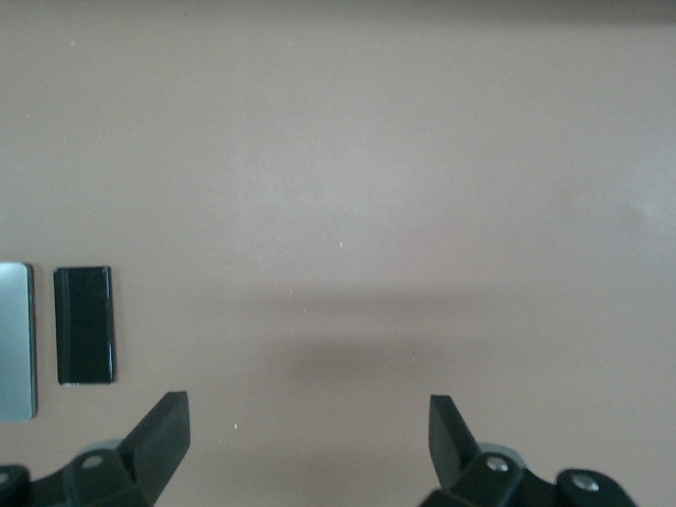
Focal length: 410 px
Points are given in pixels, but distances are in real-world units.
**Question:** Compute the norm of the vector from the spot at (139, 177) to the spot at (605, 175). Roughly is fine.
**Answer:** Approx. 61 cm.

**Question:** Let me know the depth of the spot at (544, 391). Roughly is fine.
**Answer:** Approx. 55 cm.

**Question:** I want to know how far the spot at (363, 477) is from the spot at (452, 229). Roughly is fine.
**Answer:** Approx. 36 cm.

